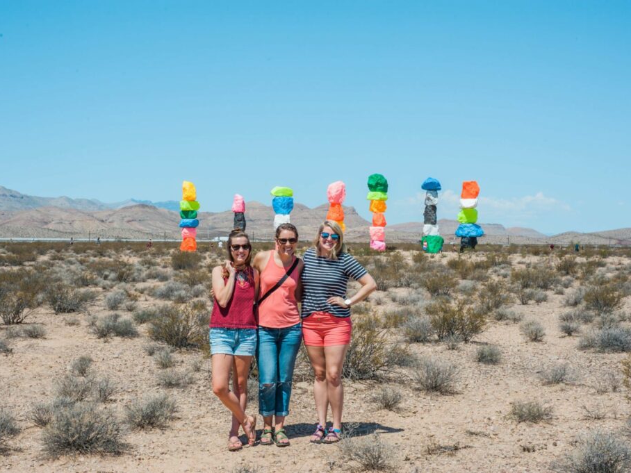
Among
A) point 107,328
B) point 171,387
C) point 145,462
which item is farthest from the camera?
point 107,328

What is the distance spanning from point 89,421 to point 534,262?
25.3 m

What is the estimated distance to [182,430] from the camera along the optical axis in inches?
230

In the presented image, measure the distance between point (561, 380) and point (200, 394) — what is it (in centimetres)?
445

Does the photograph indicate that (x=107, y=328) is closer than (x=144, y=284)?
Yes

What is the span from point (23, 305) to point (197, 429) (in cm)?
737

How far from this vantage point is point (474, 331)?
1023 cm

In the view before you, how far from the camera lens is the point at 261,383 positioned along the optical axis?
5.04m

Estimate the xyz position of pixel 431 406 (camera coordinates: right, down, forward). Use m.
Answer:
(1.28, 1.89, 6.70)

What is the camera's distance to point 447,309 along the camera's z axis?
10.8m

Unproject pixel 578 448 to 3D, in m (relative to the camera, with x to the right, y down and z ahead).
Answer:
(2.18, 1.76, 5.03)

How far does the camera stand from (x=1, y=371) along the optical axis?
7898 mm

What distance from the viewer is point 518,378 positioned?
7.88 metres

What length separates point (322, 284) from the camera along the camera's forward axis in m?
4.93

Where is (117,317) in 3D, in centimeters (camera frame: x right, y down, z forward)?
(-375, 153, 1140)

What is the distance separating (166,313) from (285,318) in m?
6.61

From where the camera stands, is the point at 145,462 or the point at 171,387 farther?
the point at 171,387

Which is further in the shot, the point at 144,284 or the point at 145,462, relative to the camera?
the point at 144,284

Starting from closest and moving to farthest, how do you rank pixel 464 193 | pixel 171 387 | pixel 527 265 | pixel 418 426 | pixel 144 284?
pixel 418 426
pixel 171 387
pixel 144 284
pixel 527 265
pixel 464 193

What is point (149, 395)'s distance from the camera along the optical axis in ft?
21.2

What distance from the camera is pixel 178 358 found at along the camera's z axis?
8.74 m

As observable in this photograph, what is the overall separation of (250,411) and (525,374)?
387 centimetres

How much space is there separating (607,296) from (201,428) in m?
10.1
